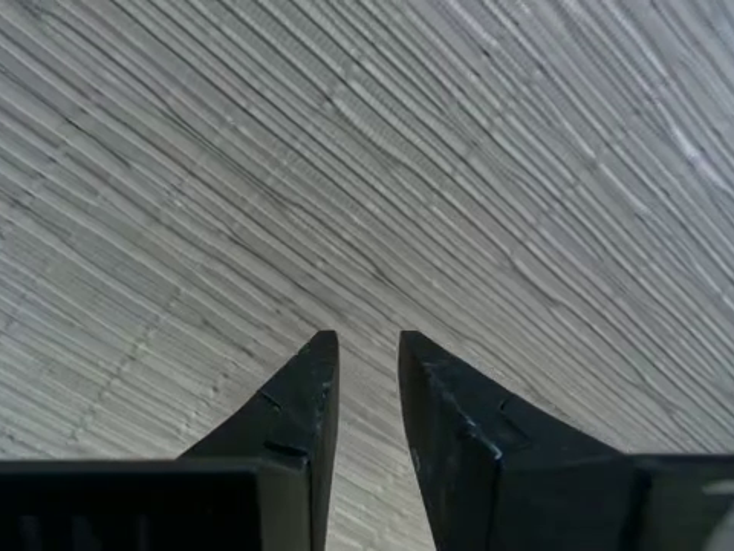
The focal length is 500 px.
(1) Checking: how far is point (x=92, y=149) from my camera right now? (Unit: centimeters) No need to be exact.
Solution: Somewhere near 9 cm.
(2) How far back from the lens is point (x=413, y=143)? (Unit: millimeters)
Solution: It's 107 mm away.
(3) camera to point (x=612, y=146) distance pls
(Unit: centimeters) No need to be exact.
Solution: 12 cm.
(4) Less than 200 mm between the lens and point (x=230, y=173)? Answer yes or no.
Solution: yes
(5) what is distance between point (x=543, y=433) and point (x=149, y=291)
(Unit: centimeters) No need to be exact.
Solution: They're about 8 cm apart.
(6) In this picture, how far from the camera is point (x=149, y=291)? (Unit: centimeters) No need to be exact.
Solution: The camera is 11 cm from point (x=149, y=291).
